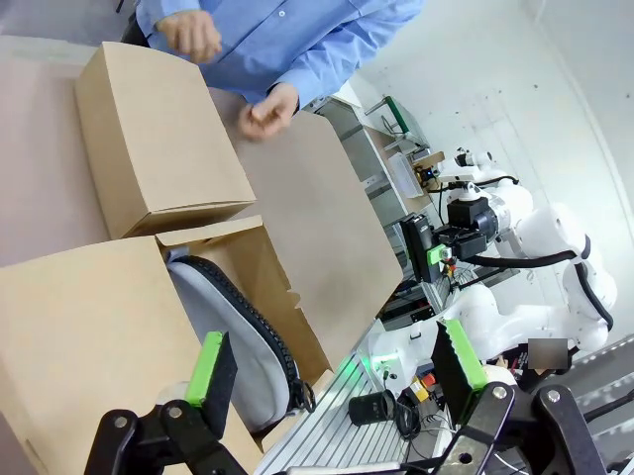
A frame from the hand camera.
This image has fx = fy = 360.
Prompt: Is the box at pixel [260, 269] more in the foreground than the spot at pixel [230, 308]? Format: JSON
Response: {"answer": false}

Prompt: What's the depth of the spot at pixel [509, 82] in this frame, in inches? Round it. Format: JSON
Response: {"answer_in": 114}

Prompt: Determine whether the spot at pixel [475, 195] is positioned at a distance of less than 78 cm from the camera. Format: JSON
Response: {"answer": true}

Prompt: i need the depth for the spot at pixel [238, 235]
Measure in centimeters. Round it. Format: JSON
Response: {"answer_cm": 51}

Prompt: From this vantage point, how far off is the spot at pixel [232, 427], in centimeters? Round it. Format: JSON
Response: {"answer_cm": 30}

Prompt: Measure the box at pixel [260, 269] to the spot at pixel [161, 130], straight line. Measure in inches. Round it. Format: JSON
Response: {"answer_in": 9}

